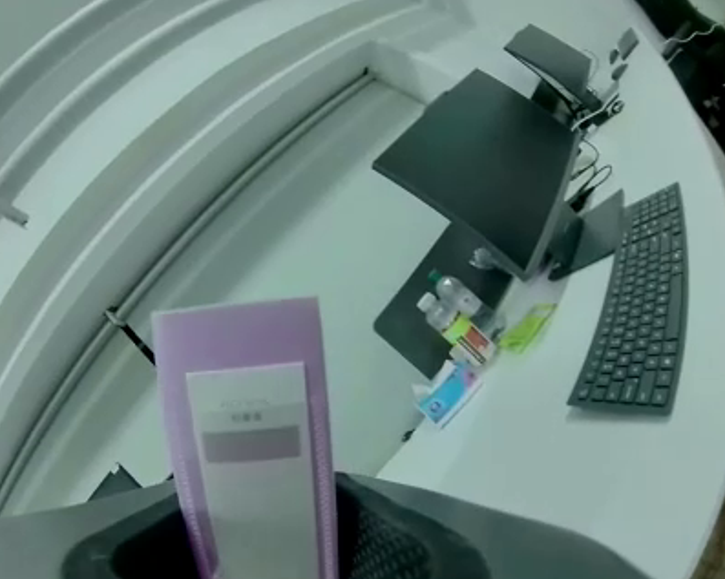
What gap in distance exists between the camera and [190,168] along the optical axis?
807 mm

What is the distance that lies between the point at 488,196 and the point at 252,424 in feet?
1.77

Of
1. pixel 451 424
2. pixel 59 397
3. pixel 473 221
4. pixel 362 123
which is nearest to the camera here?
pixel 473 221

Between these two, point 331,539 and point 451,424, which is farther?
point 451,424

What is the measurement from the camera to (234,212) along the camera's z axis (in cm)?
100.1

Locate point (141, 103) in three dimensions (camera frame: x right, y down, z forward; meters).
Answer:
(-0.746, -0.748, 0.738)

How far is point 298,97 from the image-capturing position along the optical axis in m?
1.08

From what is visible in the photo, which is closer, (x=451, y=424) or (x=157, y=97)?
(x=451, y=424)

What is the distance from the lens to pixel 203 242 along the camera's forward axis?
37.03 inches

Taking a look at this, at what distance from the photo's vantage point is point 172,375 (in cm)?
5.8

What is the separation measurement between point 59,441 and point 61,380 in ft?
0.90

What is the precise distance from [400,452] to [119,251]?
1.04m

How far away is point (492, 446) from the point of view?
0.39m

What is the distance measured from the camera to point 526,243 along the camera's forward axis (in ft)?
1.55

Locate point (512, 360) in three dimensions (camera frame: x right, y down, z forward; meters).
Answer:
(0.302, 0.129, 0.537)

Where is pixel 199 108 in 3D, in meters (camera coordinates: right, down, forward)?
(-0.565, -0.731, 0.871)

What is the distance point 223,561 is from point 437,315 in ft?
1.92

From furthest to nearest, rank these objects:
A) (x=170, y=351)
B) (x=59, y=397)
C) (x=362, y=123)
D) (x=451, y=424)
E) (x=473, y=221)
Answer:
(x=362, y=123) > (x=59, y=397) > (x=451, y=424) > (x=473, y=221) > (x=170, y=351)

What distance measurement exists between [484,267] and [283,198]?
752 mm

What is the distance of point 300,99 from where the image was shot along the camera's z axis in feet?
3.59

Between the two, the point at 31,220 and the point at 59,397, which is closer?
the point at 31,220

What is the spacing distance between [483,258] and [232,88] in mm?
1108

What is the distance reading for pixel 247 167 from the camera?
1055 mm
